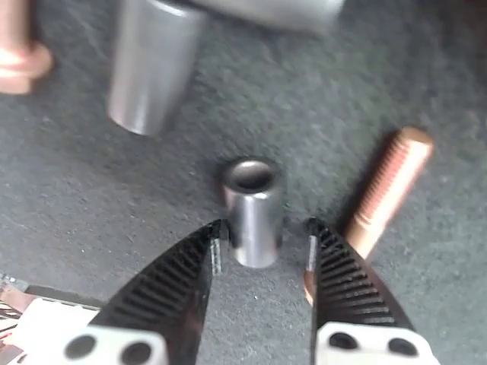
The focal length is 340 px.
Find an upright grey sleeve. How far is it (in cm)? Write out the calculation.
Pixel: (252, 209)
Opposite edges: (226, 213), (283, 212)
Apparent size = sqrt((283 - 226)^2 + (213 - 212)^2) = 57 px
Actual size ≈ 2.0 cm
Depth = focal length * actual size / apparent size = 340 * 2.0 / 57 = 11.9 cm
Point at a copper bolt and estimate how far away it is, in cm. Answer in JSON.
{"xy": [387, 190], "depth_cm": 10.8}
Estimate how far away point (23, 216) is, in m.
0.162
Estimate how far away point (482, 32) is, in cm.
8.1
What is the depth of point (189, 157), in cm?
12.2
